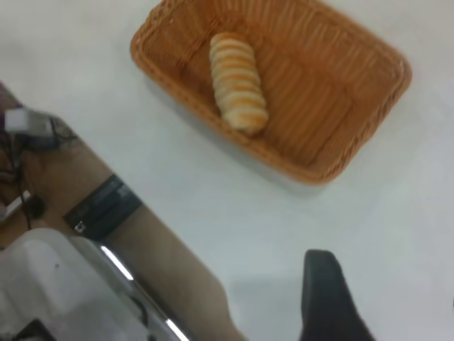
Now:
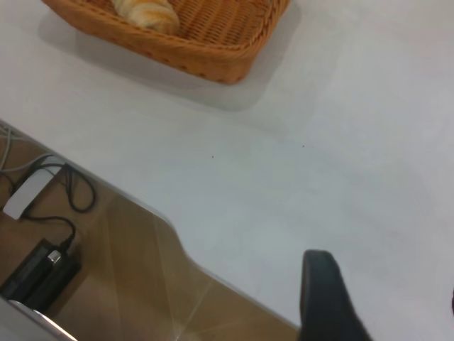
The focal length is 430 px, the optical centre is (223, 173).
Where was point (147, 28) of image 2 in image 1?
[237, 133]
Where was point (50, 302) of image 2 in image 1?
[114, 226]
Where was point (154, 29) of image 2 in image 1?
[244, 133]
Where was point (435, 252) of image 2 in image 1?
out of view
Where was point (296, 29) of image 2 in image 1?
[379, 125]
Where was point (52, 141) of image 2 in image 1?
[143, 195]
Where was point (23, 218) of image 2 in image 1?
hidden
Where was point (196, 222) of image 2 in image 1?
[245, 298]
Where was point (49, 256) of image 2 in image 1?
[118, 190]
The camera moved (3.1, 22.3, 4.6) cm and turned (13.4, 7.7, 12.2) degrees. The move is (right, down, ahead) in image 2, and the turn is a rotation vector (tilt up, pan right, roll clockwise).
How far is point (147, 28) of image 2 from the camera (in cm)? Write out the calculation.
Match in image 1: (237, 133)
Lens distortion: small
Without the rotation = (237, 133) rotated by (-13.4, -7.7, -12.2) degrees = (181, 238)
Parallax in y = 238 - 28 = 210 px
Pixels from centre = 238 - 173 = 65 px
Depth = (focal length × move down - pixels from centre × move ahead) / parallax = (430 × 22.3 - 65 × 4.6) / 210 = (9589 - 299) / 210 = 9290 / 210 = 44.2 cm
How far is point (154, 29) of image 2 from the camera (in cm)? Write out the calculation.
Match in image 1: (244, 133)
Lens distortion: small
Without the rotation = (244, 133) rotated by (-13.4, -7.7, -12.2) degrees = (188, 236)
Parallax in y = 236 - 29 = 207 px
Pixels from centre = 236 - 173 = 63 px
Depth = (focal length × move down - pixels from centre × move ahead) / parallax = (430 × 22.3 - 63 × 4.6) / 207 = (9589 - 289.8) / 207 = 9299.2 / 207 = 44.9 cm
